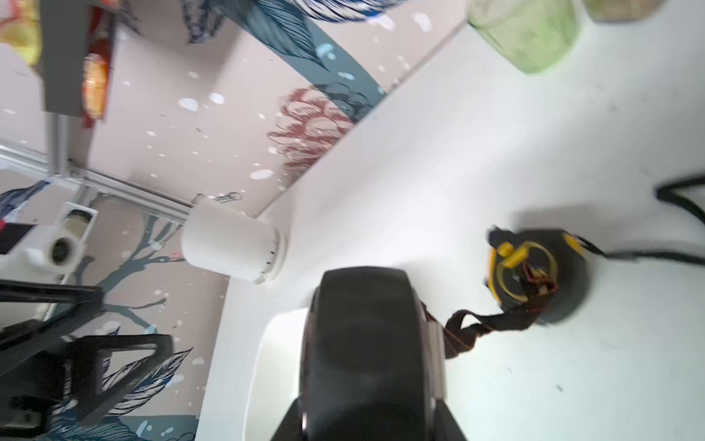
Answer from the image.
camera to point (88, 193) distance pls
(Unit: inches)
The camera is 30 inches from point (88, 193).

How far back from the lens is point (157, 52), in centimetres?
Around 55 centimetres.

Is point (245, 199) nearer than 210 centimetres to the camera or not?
Yes.

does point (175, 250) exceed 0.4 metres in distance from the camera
Yes.

